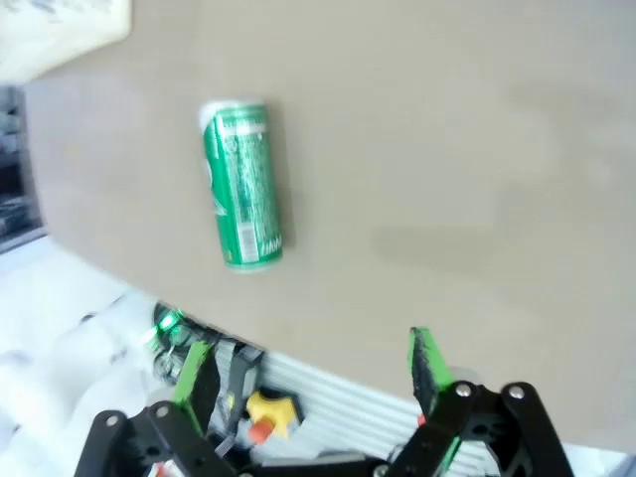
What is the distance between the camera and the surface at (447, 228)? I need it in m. around 0.249 metres
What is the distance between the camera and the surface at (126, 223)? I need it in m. around 0.435 metres
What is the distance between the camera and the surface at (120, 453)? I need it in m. around 0.078 metres
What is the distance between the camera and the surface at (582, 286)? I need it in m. around 0.211 metres
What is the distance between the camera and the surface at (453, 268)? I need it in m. around 0.257 metres
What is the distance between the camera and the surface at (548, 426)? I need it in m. around 0.075 metres
